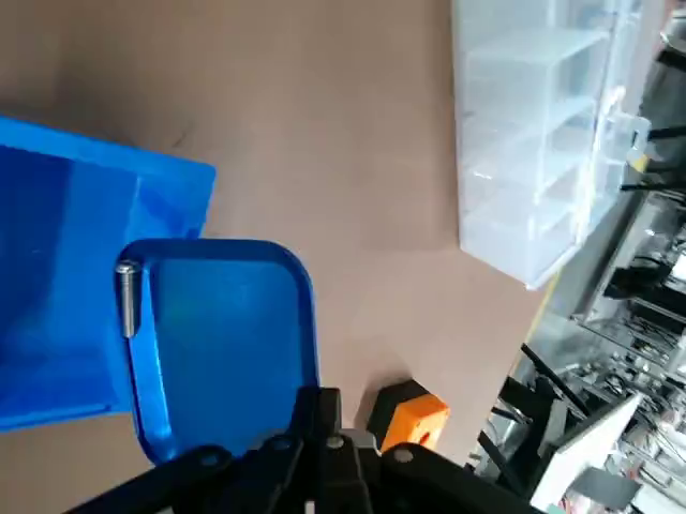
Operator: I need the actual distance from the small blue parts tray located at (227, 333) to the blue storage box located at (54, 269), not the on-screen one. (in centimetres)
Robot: 14.6 centimetres
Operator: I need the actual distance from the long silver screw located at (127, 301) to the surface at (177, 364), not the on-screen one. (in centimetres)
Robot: 3.3 centimetres
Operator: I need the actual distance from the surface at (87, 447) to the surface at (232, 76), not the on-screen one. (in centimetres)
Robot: 28.4 centimetres
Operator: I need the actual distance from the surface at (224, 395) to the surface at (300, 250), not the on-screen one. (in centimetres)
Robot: 19.4 centimetres
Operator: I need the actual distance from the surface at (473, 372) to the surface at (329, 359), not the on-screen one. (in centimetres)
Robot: 34.4 centimetres
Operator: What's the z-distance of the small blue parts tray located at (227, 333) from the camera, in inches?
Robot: 6.6 inches
